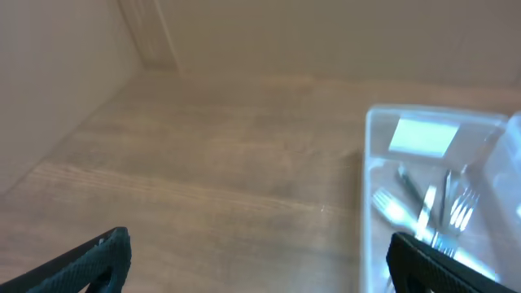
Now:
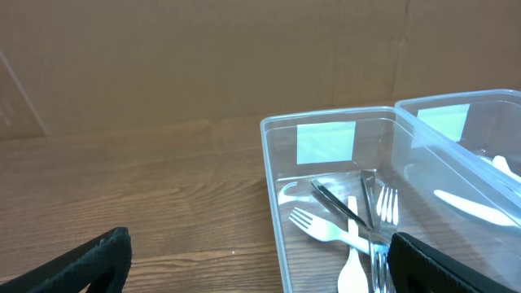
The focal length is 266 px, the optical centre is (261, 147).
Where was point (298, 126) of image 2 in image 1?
[400, 119]
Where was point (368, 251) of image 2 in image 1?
[430, 242]
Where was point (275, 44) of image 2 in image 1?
[398, 12]
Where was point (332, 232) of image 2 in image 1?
[403, 218]
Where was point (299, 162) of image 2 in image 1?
[391, 148]
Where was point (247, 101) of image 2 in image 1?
[352, 65]
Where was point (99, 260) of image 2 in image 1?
on the gripper
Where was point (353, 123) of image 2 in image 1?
[457, 128]
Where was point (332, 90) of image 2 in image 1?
[447, 67]
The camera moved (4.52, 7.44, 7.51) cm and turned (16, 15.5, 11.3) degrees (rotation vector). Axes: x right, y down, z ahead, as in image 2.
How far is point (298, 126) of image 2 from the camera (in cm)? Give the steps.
Same point in image 1: (400, 119)
Lens distortion: small
Corrected for the turn = (400, 119) rotated by (-16, -15.5, -11.3) degrees = (318, 175)
Shift in y = 175 - 126 = 49 px
Pixels from centre = 175 - 147 = 28 px
Depth = (focal length * move down - pixels from centre * move ahead) / shift = (266 * 7.44 - 28 * 7.51) / 49 = (1979.04 - 210.28) / 49 = 1768.76 / 49 = 36.1 cm
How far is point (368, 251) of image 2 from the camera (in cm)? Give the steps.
Same point in image 1: (430, 242)
Lens distortion: small
Corrected for the turn = (430, 242) rotated by (-16, -15.5, -11.3) degrees = (377, 286)
Shift in y = 286 - 251 = 35 px
Pixels from centre = 286 - 147 = 139 px
Depth = (focal length * move down - pixels from centre * move ahead) / shift = (266 * 7.44 - 139 * 7.51) / 35 = (1979.04 - 1043.89) / 35 = 935.15 / 35 = 26.7 cm
